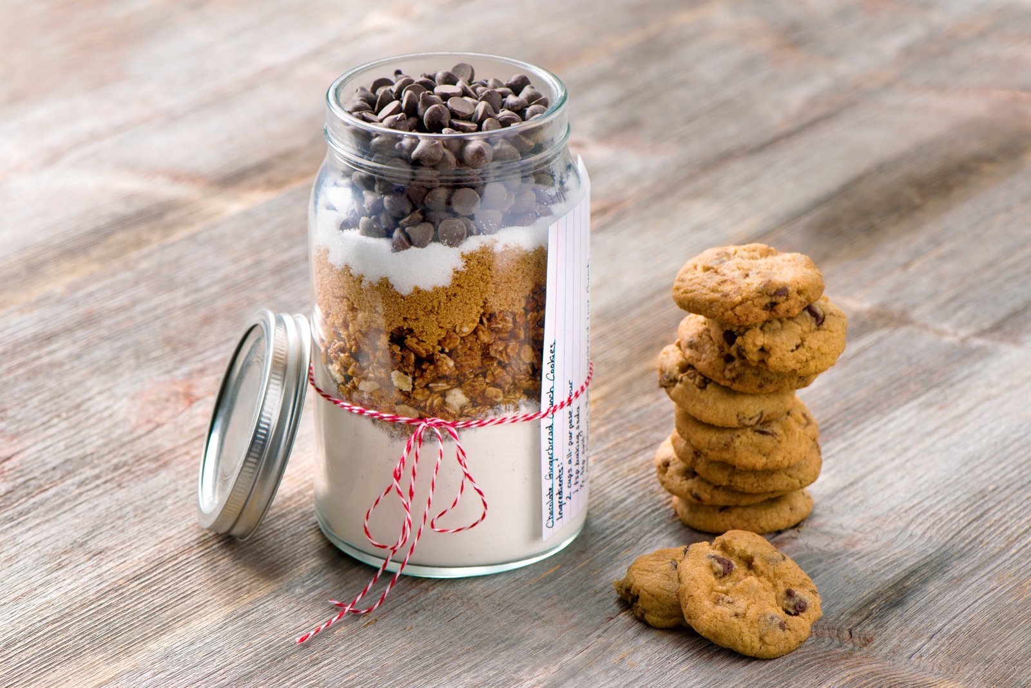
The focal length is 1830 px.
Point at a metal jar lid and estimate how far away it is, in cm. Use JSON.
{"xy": [252, 424], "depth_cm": 65.7}
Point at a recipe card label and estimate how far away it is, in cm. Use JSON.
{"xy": [565, 366], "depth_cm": 64.7}
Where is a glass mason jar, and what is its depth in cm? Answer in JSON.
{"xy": [450, 308], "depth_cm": 61.4}
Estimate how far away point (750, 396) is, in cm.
65.4
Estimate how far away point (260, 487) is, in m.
0.66
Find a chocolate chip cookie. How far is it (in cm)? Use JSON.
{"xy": [747, 285], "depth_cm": 62.9}
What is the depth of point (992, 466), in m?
0.72
